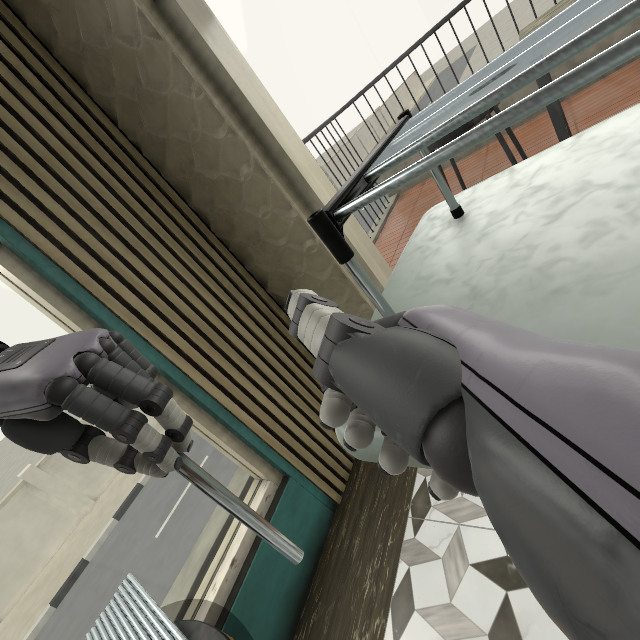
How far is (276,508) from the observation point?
41.53 inches

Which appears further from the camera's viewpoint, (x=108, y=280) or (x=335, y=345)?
(x=108, y=280)

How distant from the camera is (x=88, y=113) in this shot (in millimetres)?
949

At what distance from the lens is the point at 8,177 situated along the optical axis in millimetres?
783

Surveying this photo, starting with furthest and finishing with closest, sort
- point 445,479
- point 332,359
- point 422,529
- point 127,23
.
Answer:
point 422,529
point 127,23
point 332,359
point 445,479

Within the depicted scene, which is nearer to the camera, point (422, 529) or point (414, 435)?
point (414, 435)

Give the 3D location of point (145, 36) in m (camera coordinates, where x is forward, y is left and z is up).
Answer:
(0.788, 0.398, 0.647)

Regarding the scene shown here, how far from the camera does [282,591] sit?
999 millimetres

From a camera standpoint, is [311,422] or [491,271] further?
[311,422]

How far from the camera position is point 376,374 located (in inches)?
3.41

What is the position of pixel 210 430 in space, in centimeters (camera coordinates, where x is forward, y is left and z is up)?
(99.8, 31.6, -31.9)

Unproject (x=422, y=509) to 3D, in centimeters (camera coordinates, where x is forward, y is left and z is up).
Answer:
(102.6, -30.5, -56.3)

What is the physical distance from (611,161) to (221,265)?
98.1 centimetres

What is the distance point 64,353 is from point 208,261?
2.983ft

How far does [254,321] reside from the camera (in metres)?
1.17

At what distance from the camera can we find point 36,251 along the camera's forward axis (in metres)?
0.78

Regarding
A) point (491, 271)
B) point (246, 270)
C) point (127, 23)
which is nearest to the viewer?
point (491, 271)

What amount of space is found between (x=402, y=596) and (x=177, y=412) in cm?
97.0

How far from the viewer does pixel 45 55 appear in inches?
35.32

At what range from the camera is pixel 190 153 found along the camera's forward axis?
0.97m

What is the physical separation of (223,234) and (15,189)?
0.51 meters

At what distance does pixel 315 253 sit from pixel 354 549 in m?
0.92

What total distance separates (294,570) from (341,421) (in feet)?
3.74
